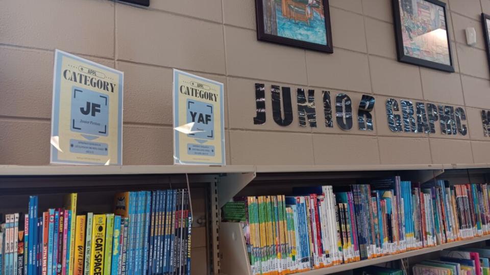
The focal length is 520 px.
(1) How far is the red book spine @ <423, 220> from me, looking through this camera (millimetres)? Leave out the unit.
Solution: 1993
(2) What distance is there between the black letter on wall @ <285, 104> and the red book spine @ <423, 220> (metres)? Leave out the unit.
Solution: 0.686
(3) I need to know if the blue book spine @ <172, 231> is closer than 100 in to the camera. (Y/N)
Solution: Y
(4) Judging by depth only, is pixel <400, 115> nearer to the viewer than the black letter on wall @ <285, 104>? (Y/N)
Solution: N
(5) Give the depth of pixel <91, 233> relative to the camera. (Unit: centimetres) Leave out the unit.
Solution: 134.8
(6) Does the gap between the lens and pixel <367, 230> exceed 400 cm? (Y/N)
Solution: N
